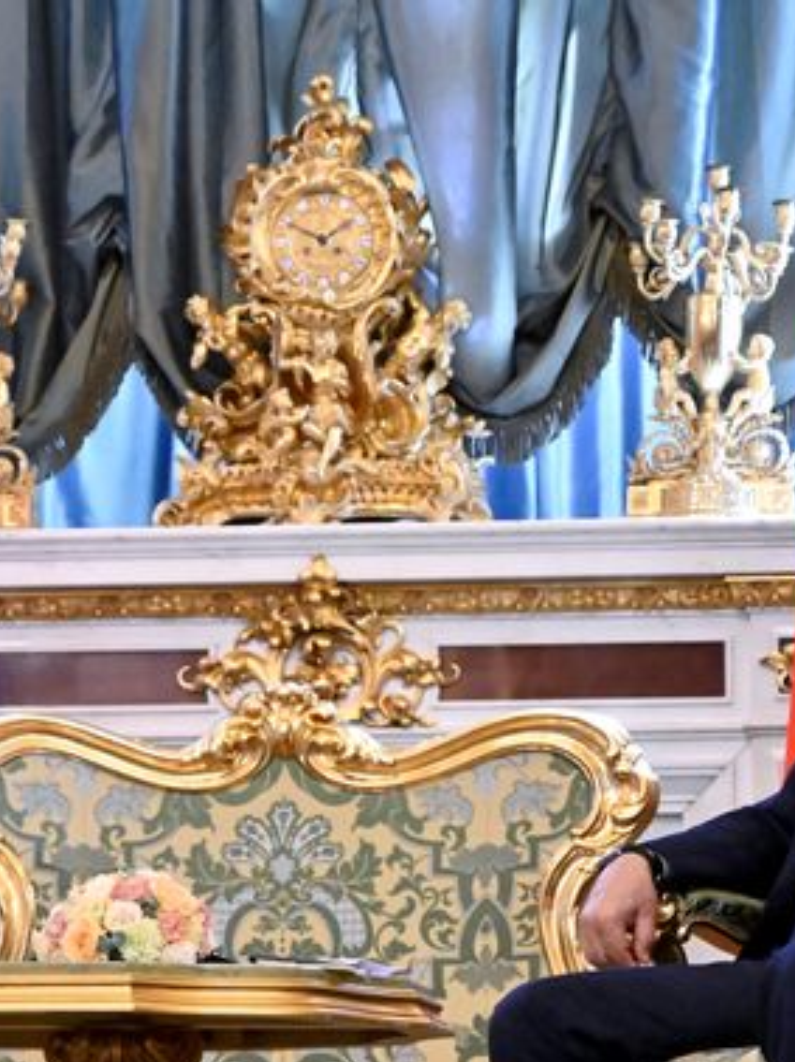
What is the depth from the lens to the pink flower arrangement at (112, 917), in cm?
708.5
